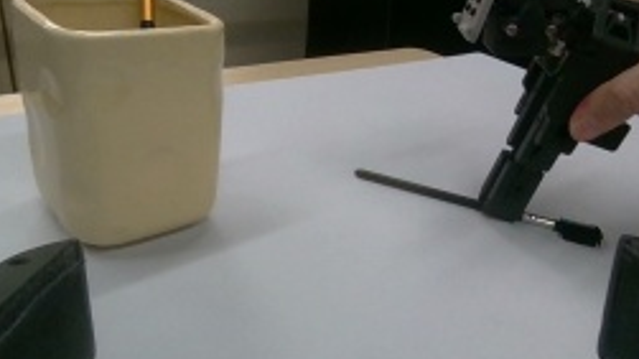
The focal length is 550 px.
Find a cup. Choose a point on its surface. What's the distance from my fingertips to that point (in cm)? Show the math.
Where the fingertips would meet: at (338, 260), depth ≈ 11.4 cm
Cup: at (120, 80), depth ≈ 23.4 cm
Forward = object depth − fingertip depth = 23.4 − 11.4 = 12.0 cm
Right of the fingertips ≈ -8.2 cm
Down from the fingertips ≈ -6.9 cm
Distance = √(forward² + right² + down²) = √(12.0² + (-8.2)² + (-6.9)²) = 16.1 cm
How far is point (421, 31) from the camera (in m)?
1.473
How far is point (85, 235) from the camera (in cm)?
27.3
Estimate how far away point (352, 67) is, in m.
0.668
